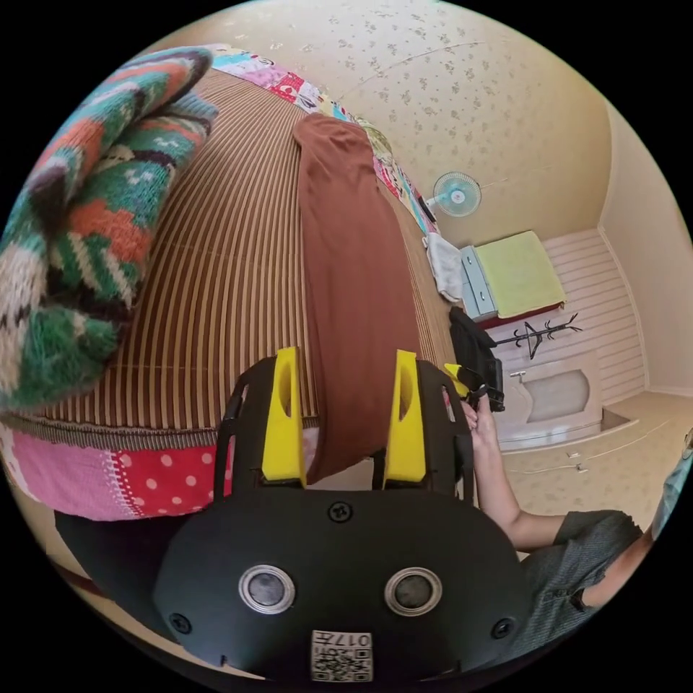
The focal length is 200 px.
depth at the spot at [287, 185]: 26.0 centimeters
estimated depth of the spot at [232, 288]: 17.6 centimeters
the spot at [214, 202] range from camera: 16.7 centimeters
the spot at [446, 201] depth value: 135.7 centimeters
